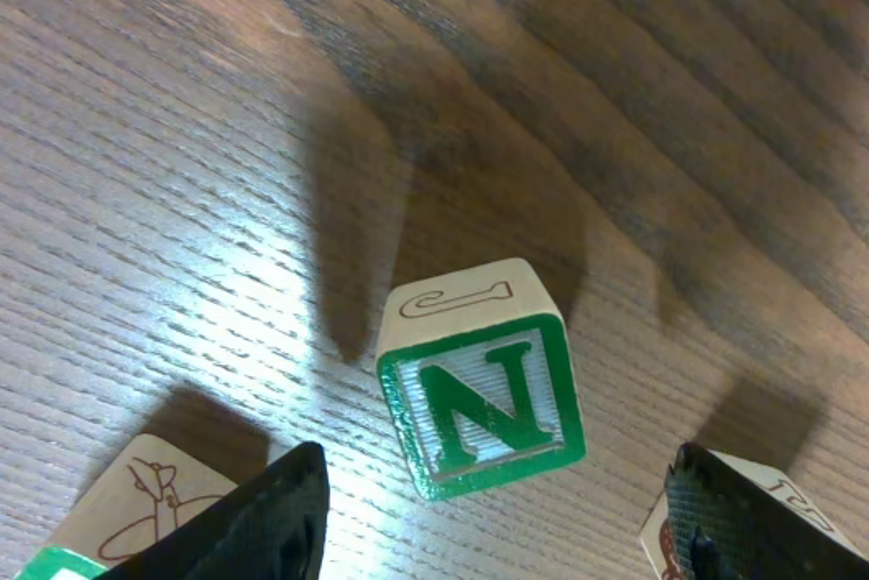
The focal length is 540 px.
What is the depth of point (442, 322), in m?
0.086
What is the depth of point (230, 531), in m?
0.065
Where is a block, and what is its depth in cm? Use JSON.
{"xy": [475, 359], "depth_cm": 8.2}
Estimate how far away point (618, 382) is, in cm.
12.2
